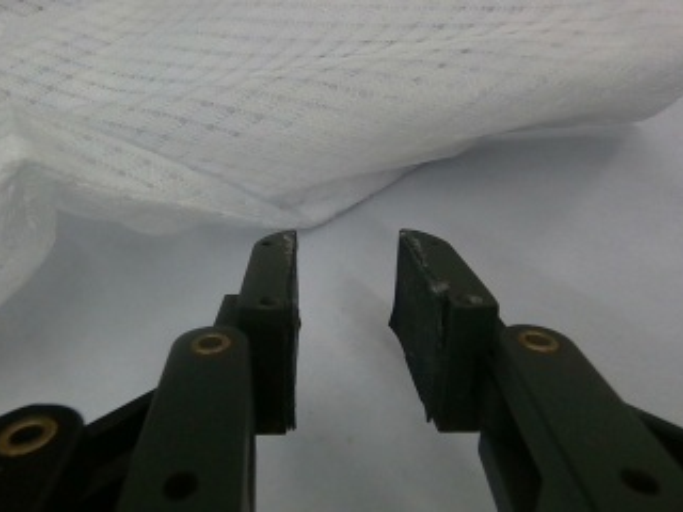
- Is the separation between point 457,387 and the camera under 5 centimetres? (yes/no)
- no
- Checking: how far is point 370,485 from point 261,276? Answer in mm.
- 68 millimetres
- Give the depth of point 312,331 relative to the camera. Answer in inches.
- 5.4 inches
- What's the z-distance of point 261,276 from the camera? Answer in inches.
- 3.3 inches
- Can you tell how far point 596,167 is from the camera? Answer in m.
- 0.145 metres
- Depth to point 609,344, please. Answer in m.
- 0.124 metres
